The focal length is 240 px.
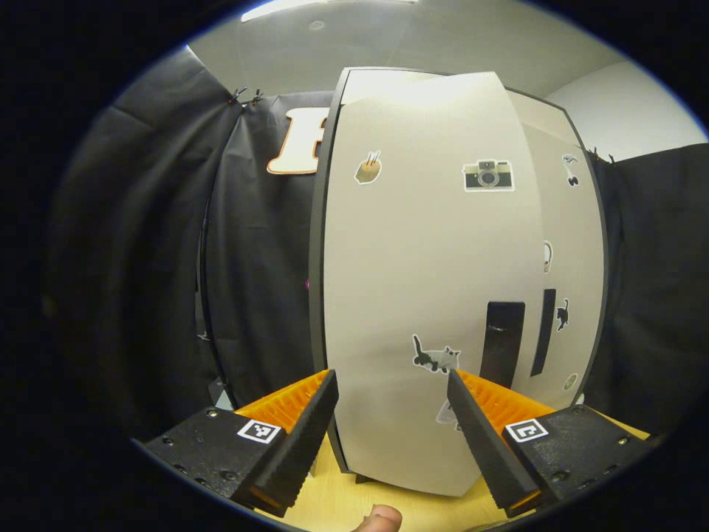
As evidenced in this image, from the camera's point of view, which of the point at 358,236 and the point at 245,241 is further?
the point at 245,241

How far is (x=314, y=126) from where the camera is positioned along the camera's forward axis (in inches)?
24.87

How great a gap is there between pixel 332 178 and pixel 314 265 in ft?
0.443

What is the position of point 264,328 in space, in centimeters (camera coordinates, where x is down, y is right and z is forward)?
(21.3, -28.2, 66.9)

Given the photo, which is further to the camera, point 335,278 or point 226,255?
point 226,255

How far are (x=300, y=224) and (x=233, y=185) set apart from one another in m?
0.287

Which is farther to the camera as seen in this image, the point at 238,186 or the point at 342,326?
the point at 238,186

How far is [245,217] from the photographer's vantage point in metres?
0.659

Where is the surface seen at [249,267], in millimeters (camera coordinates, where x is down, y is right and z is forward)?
(5, -319, 663)

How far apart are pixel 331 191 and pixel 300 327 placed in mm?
502

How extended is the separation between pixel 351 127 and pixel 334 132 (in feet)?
0.123

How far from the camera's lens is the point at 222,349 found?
62.8cm

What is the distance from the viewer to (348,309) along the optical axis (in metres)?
0.279

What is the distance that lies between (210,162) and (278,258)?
1.407 feet

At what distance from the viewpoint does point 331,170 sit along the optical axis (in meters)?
0.303

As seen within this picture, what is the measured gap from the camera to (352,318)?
0.275 meters

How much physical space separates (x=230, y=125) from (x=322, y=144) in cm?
60.7

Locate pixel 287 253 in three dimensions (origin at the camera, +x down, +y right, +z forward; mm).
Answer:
(-40, -194, 660)

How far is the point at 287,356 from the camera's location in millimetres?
671

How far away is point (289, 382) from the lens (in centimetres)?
67.3

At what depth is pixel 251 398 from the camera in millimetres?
646
